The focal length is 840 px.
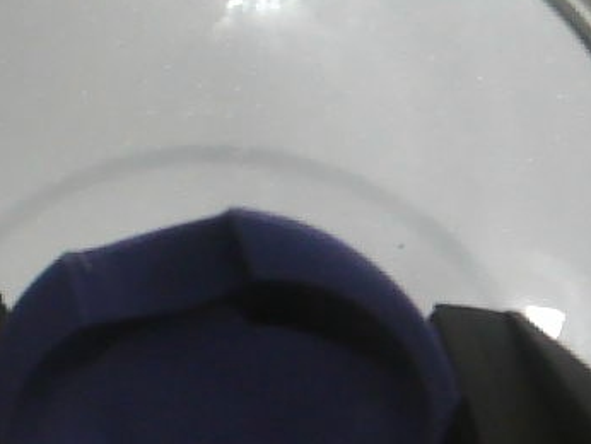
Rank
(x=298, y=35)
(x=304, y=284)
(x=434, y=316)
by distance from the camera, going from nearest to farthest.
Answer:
(x=304, y=284) < (x=434, y=316) < (x=298, y=35)

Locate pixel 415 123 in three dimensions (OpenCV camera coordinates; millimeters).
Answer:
(32, -26, 227)

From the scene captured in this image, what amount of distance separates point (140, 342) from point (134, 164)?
0.471ft

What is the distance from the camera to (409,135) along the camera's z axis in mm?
228

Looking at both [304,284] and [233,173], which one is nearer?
[304,284]

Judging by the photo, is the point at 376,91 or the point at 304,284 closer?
the point at 304,284

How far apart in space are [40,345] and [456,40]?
16.9cm

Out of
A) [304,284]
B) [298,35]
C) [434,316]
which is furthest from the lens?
[298,35]

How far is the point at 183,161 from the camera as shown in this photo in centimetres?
22.6

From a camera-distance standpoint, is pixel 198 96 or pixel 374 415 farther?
pixel 198 96

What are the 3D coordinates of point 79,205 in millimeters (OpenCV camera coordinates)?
(-59, -4, 225)

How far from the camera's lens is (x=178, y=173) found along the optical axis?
0.226 metres

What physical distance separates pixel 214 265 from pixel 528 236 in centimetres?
15.8

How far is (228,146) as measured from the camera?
22.6 centimetres

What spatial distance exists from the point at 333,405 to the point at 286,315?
0.038ft

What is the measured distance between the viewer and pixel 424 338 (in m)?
0.090

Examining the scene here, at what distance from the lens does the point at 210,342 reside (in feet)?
0.292

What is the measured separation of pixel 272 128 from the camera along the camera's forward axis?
8.92 inches

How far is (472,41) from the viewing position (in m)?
0.226

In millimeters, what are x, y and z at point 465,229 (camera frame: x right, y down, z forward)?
(45, 2, 229)

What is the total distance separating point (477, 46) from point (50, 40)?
0.115 m

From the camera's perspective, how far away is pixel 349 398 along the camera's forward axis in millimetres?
92
